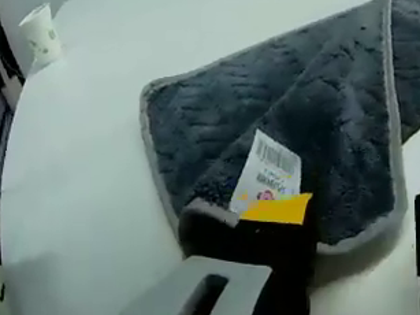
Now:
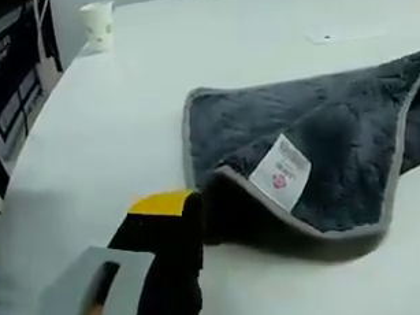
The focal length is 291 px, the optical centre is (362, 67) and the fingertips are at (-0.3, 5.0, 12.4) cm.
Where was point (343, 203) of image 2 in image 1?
[347, 199]
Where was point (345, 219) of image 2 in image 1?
[355, 219]
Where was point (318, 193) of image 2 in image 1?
[316, 196]
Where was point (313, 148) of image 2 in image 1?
[297, 141]
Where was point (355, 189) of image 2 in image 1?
[356, 177]
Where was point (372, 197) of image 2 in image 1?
[379, 181]
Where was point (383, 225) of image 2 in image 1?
[400, 211]
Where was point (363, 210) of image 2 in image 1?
[372, 200]
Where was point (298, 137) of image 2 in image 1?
[277, 130]
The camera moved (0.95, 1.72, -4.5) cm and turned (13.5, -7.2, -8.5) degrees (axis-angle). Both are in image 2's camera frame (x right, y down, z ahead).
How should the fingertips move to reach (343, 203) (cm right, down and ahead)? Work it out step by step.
Match in image 1: (347, 199)
Lens distortion: noticeable, but triangulation still works here
With the camera's turn undone = (347, 199) rotated by (-13.5, 7.2, 8.5) degrees = (356, 291)
Disparity in y = 291 − 203 = 88 px
Pixels from centre = 291 − 67 = 224 px
Depth = (focal length × move down − pixels from centre × move ahead) ÷ disparity = (291 × 1.72 − 224 × (-4.5)) ÷ 88 = (500.52 − (-1008)) ÷ 88 = 1508.52 ÷ 88 = 17.1 cm
Right of the camera ≈ -1.2 cm
Down from the camera ≈ 8.6 cm
Offset = (right, down, depth) − fingertips = (-1.2, 8.6, 17.1) − (-0.3, 5.0, 12.4) = (-0.9, 3.6, 4.7) cm
Between the fingers? no
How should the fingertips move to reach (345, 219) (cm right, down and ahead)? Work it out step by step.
Match in image 1: (355, 219)
Lens distortion: noticeable, but triangulation still works here
With the camera's turn undone = (355, 219) rotated by (-13.5, 7.2, 8.5) degrees = (362, 320)
Disparity in y = 320 − 219 = 101 px
Pixels from centre = 320 − 67 = 253 px
Depth = (focal length × move down − pixels from centre × move ahead) ÷ disparity = (291 × 1.72 − 253 × (-4.5)) ÷ 101 = (500.52 − (-1138.5)) ÷ 101 = 1639.02 ÷ 101 = 16.2 cm
Right of the camera ≈ -1.0 cm
Down from the camera ≈ 9.4 cm
Offset = (right, down, depth) − fingertips = (-1.0, 9.4, 16.2) − (-0.3, 5.0, 12.4) = (-0.7, 4.4, 3.8) cm
Between the fingers? no
